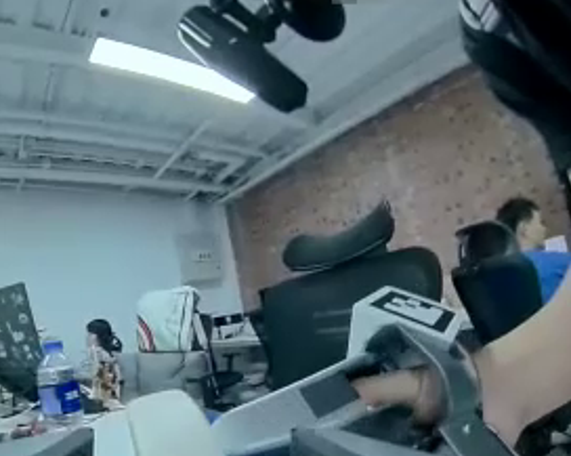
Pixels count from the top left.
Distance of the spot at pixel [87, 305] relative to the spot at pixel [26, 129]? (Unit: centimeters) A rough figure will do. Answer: 174 cm
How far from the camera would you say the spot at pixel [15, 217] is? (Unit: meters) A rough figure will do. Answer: 2.33 m
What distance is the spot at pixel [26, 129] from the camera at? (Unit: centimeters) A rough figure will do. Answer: 185 cm
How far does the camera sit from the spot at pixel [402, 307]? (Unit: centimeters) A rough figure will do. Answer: 20 cm
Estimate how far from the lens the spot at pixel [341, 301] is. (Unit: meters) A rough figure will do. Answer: 0.83 m
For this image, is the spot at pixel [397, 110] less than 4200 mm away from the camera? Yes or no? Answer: yes
